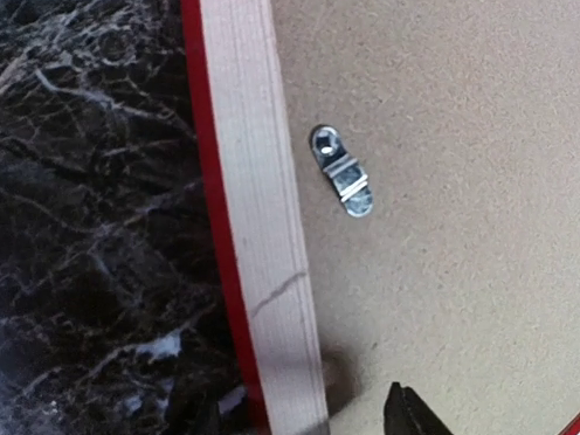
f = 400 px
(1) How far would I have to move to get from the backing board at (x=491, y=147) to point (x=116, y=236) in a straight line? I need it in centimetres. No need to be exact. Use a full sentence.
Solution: A straight line from the backing board at (x=491, y=147) to point (x=116, y=236) would be 12 centimetres long.
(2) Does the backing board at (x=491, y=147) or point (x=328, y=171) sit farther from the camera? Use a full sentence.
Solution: Of the two, the backing board at (x=491, y=147) and point (x=328, y=171), the farther is the backing board at (x=491, y=147).
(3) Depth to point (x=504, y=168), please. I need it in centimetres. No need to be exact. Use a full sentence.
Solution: In this image, the depth of point (x=504, y=168) is roughly 13 centimetres.
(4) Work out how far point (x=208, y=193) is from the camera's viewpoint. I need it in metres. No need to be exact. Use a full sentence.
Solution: Point (x=208, y=193) has a depth from the camera of 0.09 metres.
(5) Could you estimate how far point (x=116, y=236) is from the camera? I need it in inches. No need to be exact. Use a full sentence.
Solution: The distance between the lens and point (x=116, y=236) is 3 inches.
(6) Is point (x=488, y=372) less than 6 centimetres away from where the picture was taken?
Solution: no
